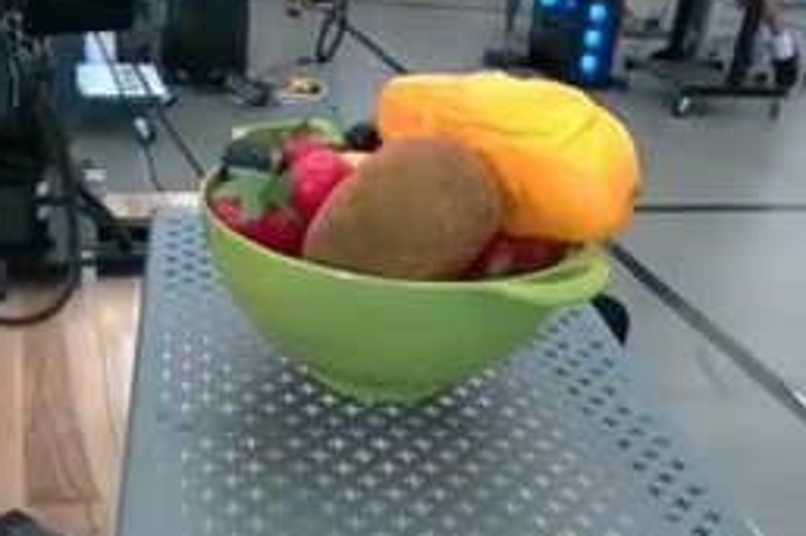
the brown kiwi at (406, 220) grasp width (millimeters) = 63
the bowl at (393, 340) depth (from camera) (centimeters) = 35.9
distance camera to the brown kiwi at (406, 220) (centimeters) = 34.4
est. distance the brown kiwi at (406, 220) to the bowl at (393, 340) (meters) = 0.042
